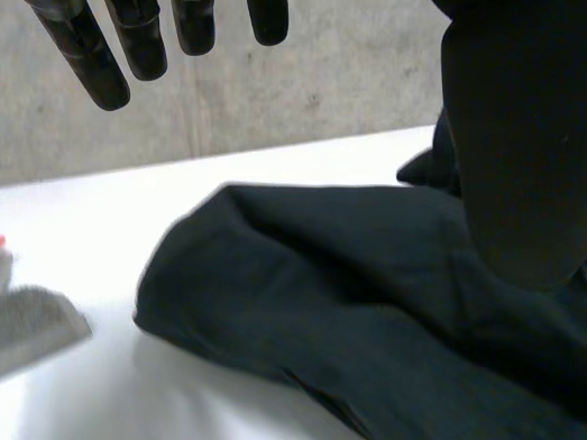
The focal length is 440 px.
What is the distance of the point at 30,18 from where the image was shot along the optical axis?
536 millimetres

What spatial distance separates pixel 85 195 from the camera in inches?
21.79

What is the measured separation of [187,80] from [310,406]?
1.778ft

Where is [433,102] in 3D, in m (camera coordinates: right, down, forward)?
(0.275, -0.231, 0.864)

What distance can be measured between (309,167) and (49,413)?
0.474 m

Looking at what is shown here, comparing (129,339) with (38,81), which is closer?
(129,339)

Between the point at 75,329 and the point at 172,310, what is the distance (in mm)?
93

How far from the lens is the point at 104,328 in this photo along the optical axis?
0.979ft

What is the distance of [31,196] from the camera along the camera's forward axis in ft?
1.822

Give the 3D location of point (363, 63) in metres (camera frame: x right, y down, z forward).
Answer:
(0.122, -0.275, 0.767)

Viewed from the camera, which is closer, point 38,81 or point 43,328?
point 43,328

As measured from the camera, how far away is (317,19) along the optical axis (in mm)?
704

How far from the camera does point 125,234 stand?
0.439 meters

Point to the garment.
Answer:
(370, 306)

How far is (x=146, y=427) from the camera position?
22.5cm

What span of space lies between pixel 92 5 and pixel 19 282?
15.56 inches

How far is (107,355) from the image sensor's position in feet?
0.896

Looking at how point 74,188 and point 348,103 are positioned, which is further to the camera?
point 348,103
